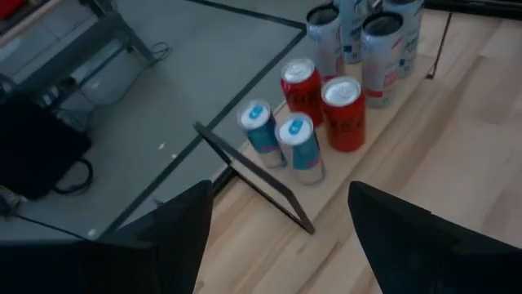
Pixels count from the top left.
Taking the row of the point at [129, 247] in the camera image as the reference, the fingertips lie above it.
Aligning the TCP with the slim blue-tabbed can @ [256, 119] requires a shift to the left.
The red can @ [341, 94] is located 30 centimetres from the end effector's fingertips.
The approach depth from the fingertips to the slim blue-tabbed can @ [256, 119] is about 28 centimetres.
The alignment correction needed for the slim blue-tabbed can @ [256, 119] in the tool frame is 2 centimetres to the left and 4 centimetres down.
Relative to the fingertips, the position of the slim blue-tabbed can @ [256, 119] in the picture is higher.
